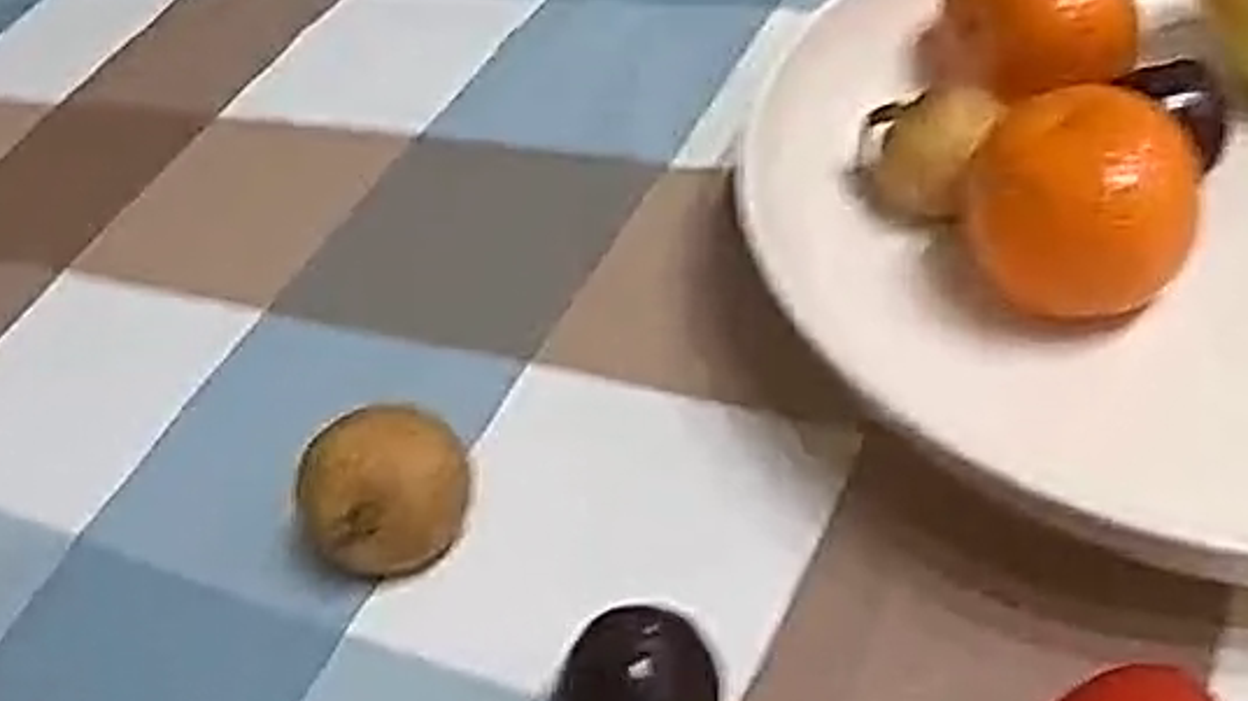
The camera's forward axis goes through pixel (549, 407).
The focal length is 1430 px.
in camera coordinates (x right, y up, z backward), what is the position of the dark plum? use millimeters. -> (2, -32, -188)
